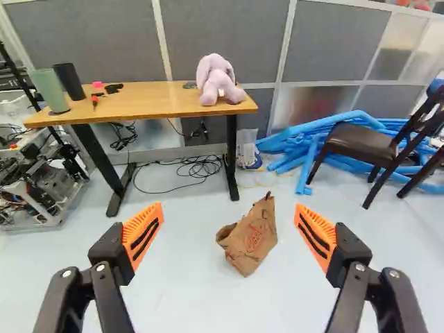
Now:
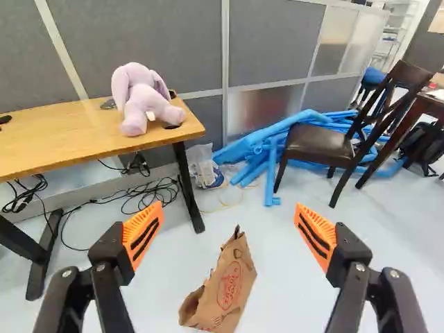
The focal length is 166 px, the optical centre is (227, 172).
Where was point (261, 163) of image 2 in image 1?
[299, 157]
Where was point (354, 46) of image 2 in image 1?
[420, 54]
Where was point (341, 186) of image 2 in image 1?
[376, 189]
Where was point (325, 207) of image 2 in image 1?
[357, 207]
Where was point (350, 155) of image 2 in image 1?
[393, 156]
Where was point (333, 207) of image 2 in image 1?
[366, 208]
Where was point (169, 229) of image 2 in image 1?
[210, 192]
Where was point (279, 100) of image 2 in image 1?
[330, 99]
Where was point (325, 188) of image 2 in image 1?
[361, 190]
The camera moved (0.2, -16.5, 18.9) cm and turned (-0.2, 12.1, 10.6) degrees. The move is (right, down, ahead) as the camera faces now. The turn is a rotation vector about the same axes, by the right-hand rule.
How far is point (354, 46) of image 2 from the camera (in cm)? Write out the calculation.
Same point in image 1: (420, 54)
Lens distortion: too large to triangulate
Estimated depth ≈ 155.4 cm
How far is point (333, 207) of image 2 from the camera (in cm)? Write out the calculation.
Same point in image 1: (366, 208)
Lens distortion: small
With the camera's turn undone = (366, 208) rotated by (0.2, -12.1, -10.6) degrees = (318, 183)
Shift in y = 183 − 207 = -24 px
Pixels from centre = 183 − 172 = 11 px
Depth = (focal length × move down − pixels from centre × move ahead) ÷ shift = (166 × (-16.5) − 11 × 18.9) ÷ (-24) = (-2739 − 207.9) ÷ (-24) = -2946.9 ÷ (-24) = 122.8 cm
